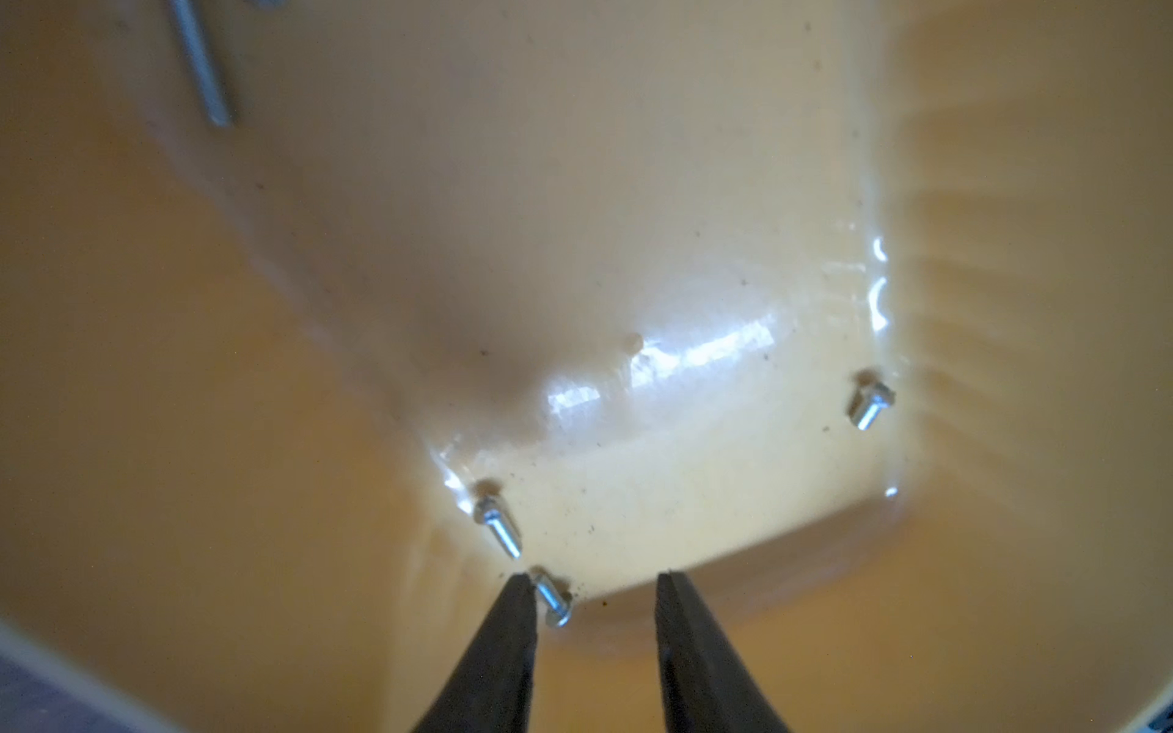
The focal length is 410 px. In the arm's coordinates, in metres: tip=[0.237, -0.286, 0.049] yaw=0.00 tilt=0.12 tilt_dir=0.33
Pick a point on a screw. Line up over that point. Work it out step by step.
Screw: pixel (490, 515)
Where the gripper would land: (577, 484)
Error right in the picture ≈ -0.027 m
Error up in the picture ≈ -0.007 m
Picture right, in the arm's axes = (cos(yaw), sin(yaw)) = (cos(0.00), sin(0.00)) = (1.000, 0.000)
Picture up, in the arm's axes = (-sin(yaw), cos(yaw)) = (0.000, 1.000)
Move = error right × picture right + error up × picture up = -0.027 × (1.000, 0.000) + (-0.007) × (0.000, 1.000) = (-0.027, -0.007) m
Target = tip + move = (0.237, -0.286) + (-0.027, -0.007) = (0.210, -0.293) m
Distance to move = √((-0.027)² + (-0.007)²) = 0.028 m
Lined up already (within 0.02 m)? 0.028 ≥ 0.02, so no
